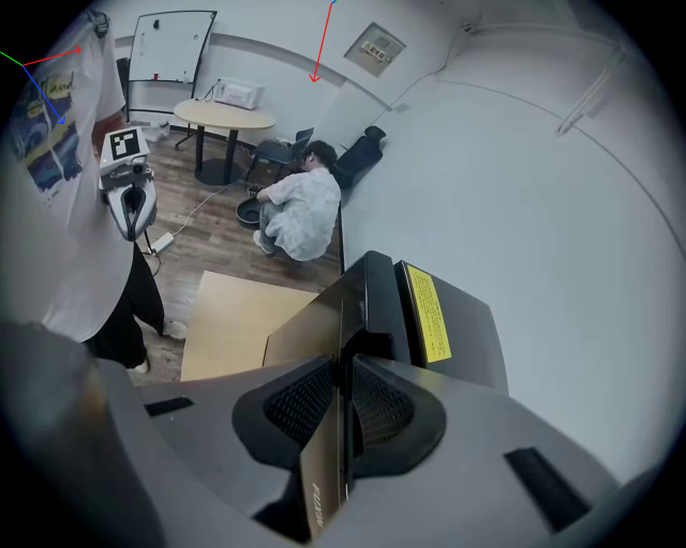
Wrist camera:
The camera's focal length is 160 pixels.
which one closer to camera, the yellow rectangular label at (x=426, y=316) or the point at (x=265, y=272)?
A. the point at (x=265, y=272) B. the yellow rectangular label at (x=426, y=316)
B.
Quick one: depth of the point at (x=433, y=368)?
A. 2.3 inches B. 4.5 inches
B.
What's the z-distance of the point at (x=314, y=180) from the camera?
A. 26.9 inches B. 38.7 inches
B.
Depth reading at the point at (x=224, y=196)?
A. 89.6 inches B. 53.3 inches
B.
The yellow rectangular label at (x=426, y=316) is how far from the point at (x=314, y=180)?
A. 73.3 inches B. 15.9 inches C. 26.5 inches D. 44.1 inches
D.
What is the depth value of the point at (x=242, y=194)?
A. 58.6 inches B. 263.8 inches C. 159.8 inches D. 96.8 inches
A.
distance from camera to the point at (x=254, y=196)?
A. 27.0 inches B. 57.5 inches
B.
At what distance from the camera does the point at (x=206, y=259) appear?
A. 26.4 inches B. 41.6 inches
B.
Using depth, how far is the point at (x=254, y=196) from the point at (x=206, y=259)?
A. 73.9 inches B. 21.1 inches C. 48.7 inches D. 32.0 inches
D.
